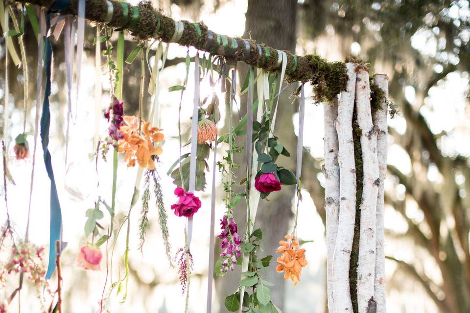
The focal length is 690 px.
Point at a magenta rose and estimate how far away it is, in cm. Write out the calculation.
Pixel: (185, 203)
Endpoints: (177, 187), (192, 215)
Span in the image = √((192 - 177)² + (215 - 187)²) = 32 px
True span ≈ 6.5 cm
Distance = focal length × true span / span in the image = 690 × 6.5 / 32 = 140.2 cm
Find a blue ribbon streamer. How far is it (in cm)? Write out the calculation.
Pixel: (48, 163)
Endpoints: (48, 12), (52, 274)
Span in the image = √((52 - 48)² + (274 - 12)²) = 262 px
True span ≈ 51.7 cm
Distance = focal length × true span / span in the image = 690 × 51.7 / 262 = 136.2 cm
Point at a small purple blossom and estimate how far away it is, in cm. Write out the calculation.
Pixel: (229, 243)
Endpoints: (226, 215), (230, 270)
Span in the image = √((230 - 226)² + (270 - 215)²) = 55 px
True span ≈ 12.2 cm
Distance = focal length × true span / span in the image = 690 × 12.2 / 55 = 153.1 cm
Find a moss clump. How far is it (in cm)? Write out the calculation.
Pixel: (326, 78)
Endpoints: (319, 55), (332, 100)
Span in the image = √((332 - 319)² + (100 - 55)²) = 47 px
True span ≈ 11.7 cm
Distance = focal length × true span / span in the image = 690 × 11.7 / 47 = 171.8 cm
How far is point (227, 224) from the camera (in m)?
1.534
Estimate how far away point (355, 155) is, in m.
1.714
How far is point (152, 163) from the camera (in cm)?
139.9
